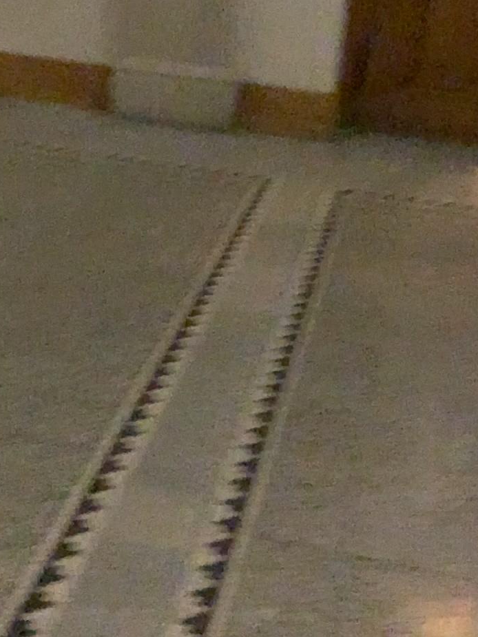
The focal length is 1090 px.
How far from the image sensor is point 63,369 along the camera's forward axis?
2.95 m

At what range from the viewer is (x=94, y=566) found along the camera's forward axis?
224cm

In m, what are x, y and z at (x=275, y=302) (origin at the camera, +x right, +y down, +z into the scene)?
(0.11, -0.05, 3.49)

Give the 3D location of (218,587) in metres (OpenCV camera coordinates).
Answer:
(-0.04, 0.53, 2.22)

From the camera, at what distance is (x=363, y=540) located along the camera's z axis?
240 cm

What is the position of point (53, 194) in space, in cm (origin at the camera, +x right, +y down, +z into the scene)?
(-72, -48, 421)

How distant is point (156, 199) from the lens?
4273 mm

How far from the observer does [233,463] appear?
8.64ft

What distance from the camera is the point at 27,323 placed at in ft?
10.4

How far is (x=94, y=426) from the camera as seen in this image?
2711 millimetres

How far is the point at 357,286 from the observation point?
3.66 m

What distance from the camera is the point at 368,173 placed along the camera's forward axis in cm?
486

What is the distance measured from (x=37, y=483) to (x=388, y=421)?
3.06ft
